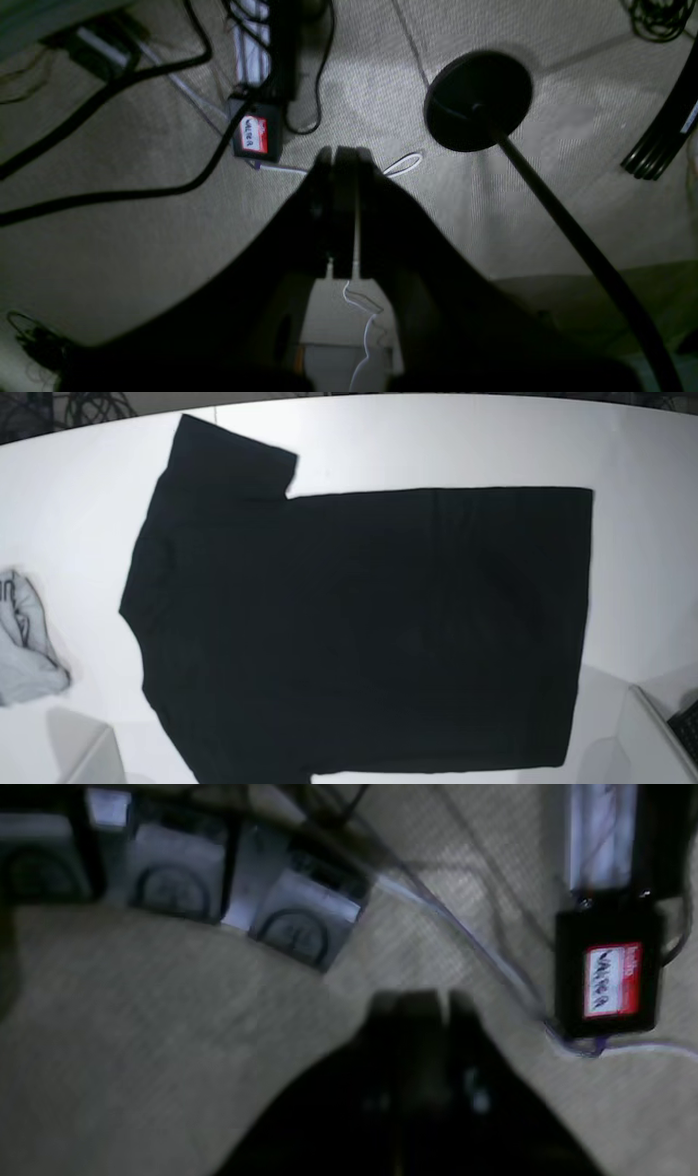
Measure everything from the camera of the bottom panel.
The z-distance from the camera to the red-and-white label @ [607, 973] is 0.590 m.
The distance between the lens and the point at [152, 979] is 0.743 m.
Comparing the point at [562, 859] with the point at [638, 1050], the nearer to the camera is the point at [562, 859].
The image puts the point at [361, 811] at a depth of 0.624 m.
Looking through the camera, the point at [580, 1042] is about 0.658 m away.
